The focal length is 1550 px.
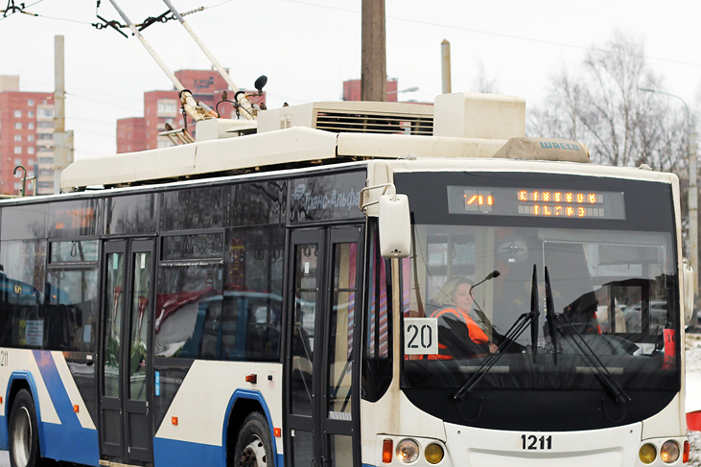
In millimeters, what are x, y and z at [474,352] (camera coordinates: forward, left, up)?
(10190, -814, -782)

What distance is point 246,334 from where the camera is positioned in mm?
11723

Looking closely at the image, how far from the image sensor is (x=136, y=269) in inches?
533

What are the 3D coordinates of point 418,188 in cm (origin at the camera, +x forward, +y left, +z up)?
(1037, -46, 30)

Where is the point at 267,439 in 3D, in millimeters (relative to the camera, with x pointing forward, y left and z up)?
(11318, 610, -1508)

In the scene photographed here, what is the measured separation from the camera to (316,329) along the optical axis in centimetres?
1084

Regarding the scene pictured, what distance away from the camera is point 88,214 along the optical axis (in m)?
14.5

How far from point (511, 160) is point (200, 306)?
304cm

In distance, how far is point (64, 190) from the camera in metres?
15.8

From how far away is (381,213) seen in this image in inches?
387

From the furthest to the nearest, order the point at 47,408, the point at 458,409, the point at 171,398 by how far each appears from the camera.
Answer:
1. the point at 47,408
2. the point at 171,398
3. the point at 458,409

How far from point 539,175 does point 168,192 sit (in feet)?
12.4

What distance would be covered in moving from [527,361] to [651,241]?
1.34 m

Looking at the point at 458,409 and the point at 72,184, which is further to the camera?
the point at 72,184

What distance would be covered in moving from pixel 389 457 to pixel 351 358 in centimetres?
76

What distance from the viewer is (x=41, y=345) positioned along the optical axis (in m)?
15.2

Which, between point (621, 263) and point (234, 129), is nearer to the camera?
point (621, 263)

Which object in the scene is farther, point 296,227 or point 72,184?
point 72,184

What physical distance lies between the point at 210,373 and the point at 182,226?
1.41m

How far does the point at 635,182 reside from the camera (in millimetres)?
10914

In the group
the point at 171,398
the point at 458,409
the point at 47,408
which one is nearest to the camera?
the point at 458,409

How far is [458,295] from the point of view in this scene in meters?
10.2

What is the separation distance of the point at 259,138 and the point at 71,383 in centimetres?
365
